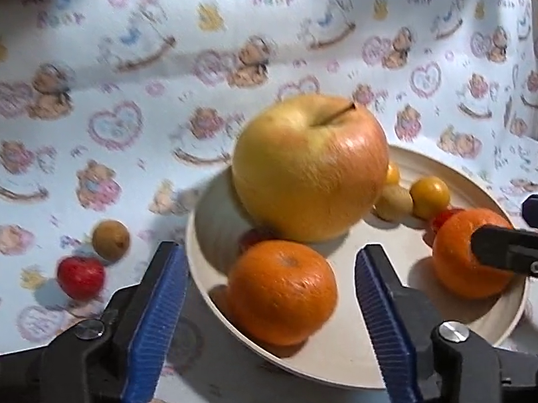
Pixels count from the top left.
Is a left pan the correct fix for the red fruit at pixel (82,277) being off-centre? yes
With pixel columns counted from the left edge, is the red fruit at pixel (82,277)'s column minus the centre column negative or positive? negative
